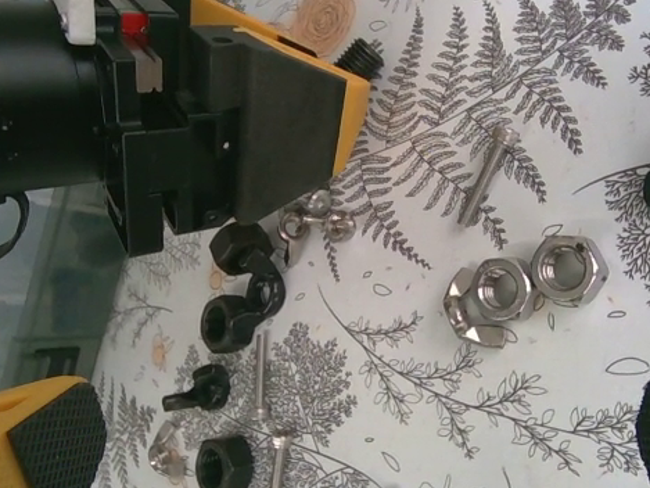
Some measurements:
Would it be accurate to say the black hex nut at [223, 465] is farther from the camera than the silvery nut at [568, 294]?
Yes
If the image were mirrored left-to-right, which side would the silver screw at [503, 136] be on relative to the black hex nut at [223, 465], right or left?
Left
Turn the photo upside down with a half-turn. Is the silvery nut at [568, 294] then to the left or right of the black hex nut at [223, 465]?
Left
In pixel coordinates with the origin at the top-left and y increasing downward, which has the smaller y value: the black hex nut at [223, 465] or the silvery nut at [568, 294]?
The silvery nut
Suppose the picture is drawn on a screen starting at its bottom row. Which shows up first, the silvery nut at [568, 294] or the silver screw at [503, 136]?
The silvery nut
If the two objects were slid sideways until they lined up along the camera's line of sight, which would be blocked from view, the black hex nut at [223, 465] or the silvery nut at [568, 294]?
The black hex nut
